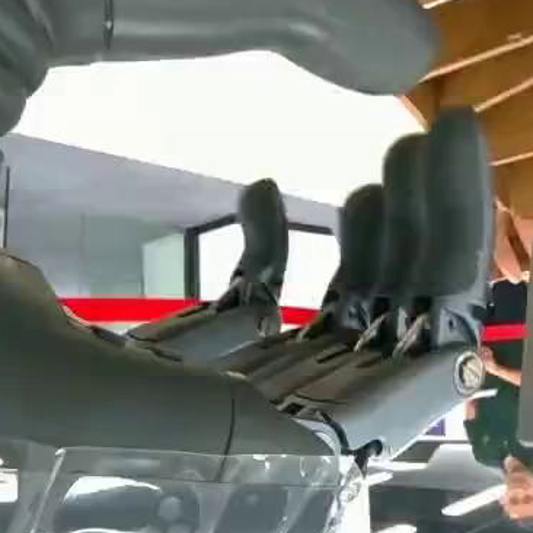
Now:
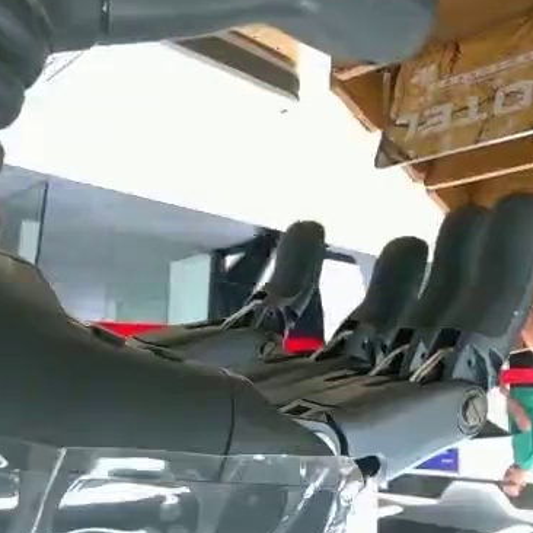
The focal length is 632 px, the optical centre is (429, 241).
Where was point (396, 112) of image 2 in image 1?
out of view
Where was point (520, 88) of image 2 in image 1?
out of view
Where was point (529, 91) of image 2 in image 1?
out of view
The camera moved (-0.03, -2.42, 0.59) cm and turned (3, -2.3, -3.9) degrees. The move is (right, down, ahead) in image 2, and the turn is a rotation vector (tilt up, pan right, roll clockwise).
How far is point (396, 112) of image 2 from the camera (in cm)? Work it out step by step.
Match in image 1: out of view, so can't triangulate
Estimated depth ≈ 15.6 cm
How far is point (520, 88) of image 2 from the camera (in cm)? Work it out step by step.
Match in image 1: out of view, so can't triangulate
Estimated depth ≈ 13.7 cm
